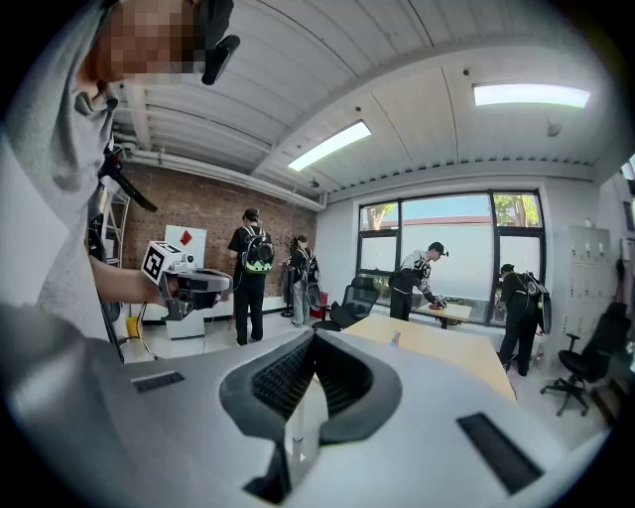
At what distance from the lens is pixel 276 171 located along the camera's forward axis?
2.58 metres

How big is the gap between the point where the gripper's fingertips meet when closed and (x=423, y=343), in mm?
1098

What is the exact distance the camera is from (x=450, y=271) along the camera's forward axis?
2.07 m

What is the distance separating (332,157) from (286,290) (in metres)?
2.68

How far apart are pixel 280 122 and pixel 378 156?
4.987 ft

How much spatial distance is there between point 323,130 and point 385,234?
2.18 m

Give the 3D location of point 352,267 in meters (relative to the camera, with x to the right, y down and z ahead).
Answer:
(0.797, 0.242, 3.201)

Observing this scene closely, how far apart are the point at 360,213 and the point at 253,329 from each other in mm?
3096

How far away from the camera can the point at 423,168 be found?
202.0 centimetres

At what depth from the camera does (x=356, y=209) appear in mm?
3213

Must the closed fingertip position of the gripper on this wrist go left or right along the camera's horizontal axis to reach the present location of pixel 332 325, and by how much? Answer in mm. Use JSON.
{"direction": "right", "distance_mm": 216}

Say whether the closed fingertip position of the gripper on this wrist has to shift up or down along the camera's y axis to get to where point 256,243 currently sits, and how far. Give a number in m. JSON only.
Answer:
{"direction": "up", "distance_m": 0.195}

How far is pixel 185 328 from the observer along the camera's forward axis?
1.48m

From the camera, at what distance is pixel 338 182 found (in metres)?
2.96

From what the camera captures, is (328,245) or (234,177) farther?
(328,245)

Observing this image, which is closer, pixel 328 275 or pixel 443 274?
pixel 443 274

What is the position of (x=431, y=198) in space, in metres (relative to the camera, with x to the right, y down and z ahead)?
(2.165, -1.083, 2.315)

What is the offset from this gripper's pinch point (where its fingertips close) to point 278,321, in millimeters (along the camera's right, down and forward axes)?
(-710, 1194, 2560)

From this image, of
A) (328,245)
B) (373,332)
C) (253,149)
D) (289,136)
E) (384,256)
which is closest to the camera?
(373,332)

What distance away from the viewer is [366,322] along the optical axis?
1.13 m

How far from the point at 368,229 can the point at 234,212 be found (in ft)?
8.98

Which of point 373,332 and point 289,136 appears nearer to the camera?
point 373,332

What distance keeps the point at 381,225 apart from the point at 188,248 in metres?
3.36

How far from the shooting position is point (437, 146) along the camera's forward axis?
145.7 centimetres

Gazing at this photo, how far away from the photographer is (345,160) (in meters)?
2.21

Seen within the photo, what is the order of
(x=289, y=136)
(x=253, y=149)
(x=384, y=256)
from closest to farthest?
(x=289, y=136) < (x=253, y=149) < (x=384, y=256)

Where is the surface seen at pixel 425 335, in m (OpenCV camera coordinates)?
(0.791, 0.578, 0.871)
